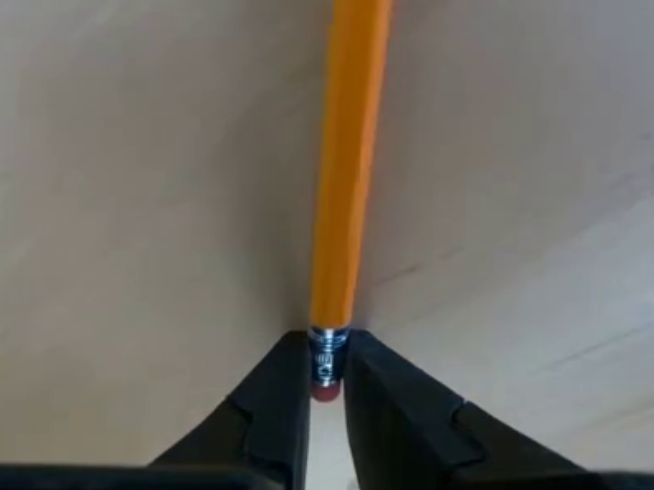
Is the surface at (x=511, y=367) set back farther from the camera than the orange pencil at (x=352, y=142)?
A) No B) Yes
-> B
